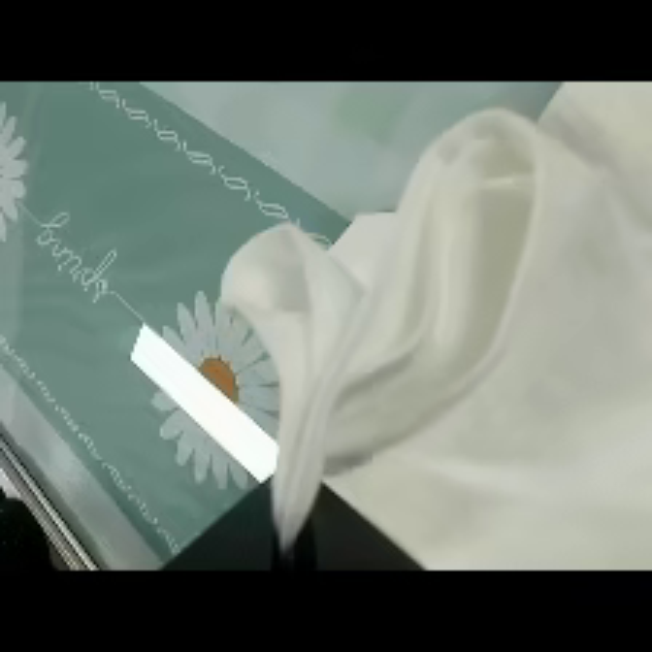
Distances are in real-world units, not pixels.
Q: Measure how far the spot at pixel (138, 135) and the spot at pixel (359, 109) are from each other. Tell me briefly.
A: Close to 190 millimeters.
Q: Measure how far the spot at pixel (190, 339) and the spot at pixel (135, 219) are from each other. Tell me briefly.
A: Close to 100 millimeters.
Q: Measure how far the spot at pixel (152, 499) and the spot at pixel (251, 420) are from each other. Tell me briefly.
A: Close to 123 millimeters.
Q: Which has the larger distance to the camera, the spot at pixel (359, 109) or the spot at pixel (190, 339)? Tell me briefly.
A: The spot at pixel (190, 339), I'd say.
